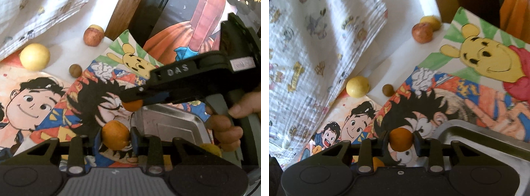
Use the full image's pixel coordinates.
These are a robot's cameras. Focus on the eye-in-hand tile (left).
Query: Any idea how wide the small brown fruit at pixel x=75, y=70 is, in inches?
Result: Roughly 1.0 inches.
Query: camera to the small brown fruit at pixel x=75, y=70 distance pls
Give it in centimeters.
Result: Its depth is about 25.7 centimeters.
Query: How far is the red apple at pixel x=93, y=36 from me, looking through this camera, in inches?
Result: Somewhere near 15.4 inches.
